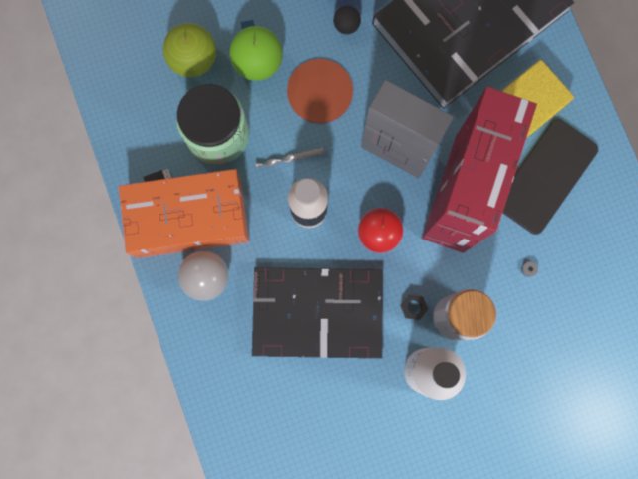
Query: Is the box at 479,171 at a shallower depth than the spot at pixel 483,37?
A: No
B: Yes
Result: B
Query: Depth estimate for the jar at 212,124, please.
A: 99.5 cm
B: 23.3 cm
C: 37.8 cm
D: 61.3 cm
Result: A
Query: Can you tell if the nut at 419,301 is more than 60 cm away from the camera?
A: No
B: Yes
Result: B
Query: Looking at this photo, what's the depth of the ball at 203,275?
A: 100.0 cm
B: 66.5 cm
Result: A
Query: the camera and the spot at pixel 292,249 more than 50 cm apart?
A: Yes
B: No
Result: A
